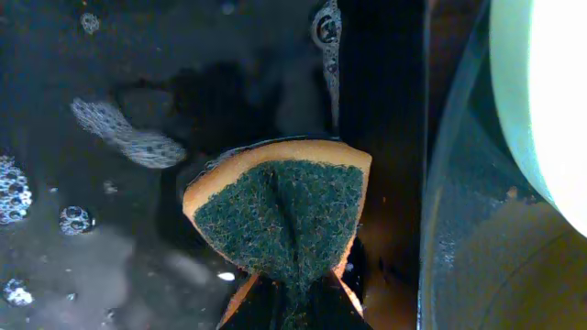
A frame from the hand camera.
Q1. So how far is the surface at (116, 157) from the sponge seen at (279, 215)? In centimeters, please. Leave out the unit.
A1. 5.5

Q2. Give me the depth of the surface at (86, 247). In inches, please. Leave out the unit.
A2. 3.8

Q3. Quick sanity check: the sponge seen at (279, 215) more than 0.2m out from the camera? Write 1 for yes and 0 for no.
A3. 0

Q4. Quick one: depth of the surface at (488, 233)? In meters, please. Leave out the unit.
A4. 0.120

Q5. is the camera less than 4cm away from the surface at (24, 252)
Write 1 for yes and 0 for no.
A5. 0

